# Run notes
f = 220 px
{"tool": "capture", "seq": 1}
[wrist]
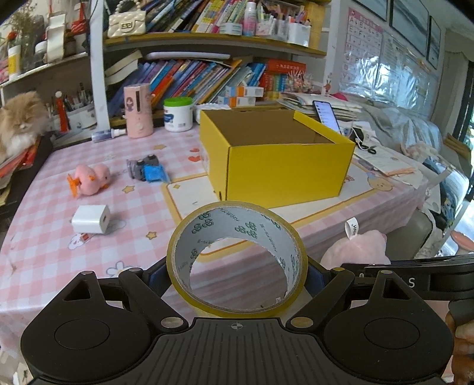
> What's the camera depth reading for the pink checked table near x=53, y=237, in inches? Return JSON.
{"result_in": 10.6}
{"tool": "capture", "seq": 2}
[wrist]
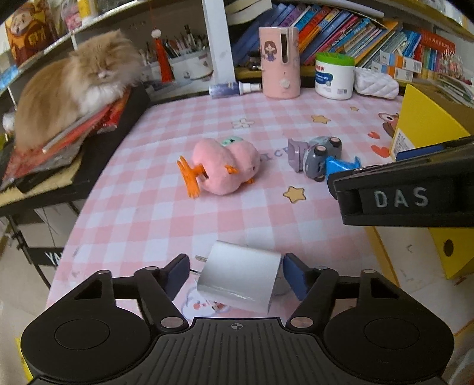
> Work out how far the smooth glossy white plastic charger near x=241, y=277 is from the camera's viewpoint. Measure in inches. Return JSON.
{"result_in": 5.2}
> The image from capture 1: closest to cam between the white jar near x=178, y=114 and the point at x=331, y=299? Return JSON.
{"result": "point at x=331, y=299"}
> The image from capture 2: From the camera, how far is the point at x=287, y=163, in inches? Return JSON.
{"result_in": 10.9}
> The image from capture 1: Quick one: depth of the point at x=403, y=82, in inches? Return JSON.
{"result_in": 59.6}
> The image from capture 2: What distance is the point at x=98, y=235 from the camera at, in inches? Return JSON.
{"result_in": 9.1}
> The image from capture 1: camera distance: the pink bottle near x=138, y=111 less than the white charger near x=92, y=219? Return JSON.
{"result": false}
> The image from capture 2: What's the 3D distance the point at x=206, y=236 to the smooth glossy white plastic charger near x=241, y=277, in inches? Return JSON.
{"result_in": 3.6}
